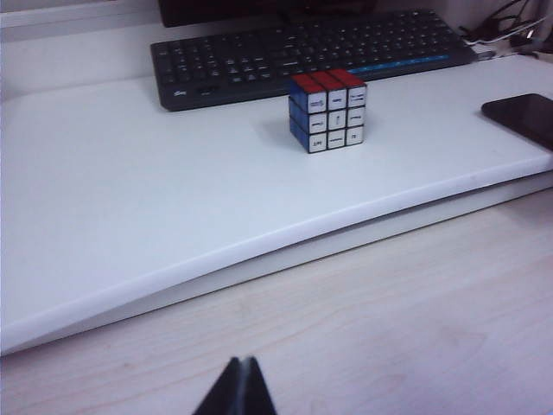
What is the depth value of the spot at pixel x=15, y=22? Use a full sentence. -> The camera sees the spot at pixel x=15, y=22 at a depth of 0.517 meters.
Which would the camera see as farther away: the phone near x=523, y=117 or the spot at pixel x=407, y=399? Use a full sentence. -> Of the pair the phone near x=523, y=117 and the spot at pixel x=407, y=399, the one farther out is the phone near x=523, y=117.
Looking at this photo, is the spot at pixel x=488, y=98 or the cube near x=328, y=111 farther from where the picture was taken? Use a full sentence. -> Measured from the camera, the farther of the spot at pixel x=488, y=98 and the cube near x=328, y=111 is the spot at pixel x=488, y=98.
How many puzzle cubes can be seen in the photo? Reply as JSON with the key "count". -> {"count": 1}
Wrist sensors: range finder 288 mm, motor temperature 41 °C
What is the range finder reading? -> 288 mm
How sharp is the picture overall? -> The picture is a little soft and grainy, though the main objects are still easy to make out.
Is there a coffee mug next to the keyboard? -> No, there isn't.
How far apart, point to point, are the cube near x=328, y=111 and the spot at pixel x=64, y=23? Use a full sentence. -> From the cube near x=328, y=111 to the spot at pixel x=64, y=23 it is 0.415 meters.
